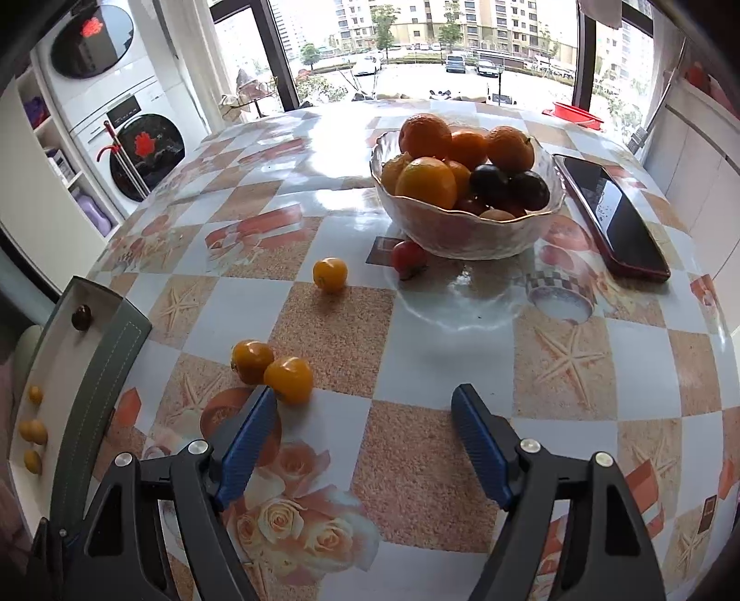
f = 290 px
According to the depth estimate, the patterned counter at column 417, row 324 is 14.6 cm from the camera.
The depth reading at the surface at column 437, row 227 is 13.2 cm.
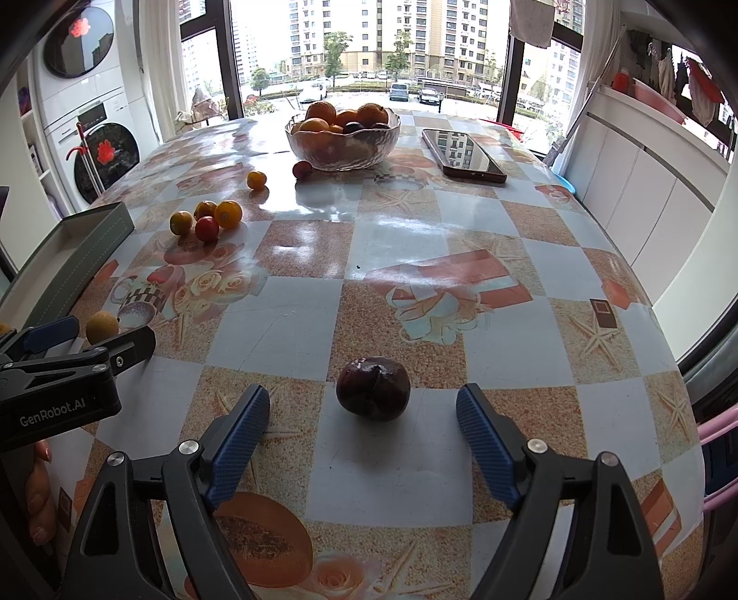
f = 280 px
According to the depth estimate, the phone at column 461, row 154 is 28.3 cm from the camera.
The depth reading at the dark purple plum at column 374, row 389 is 10.1 cm.
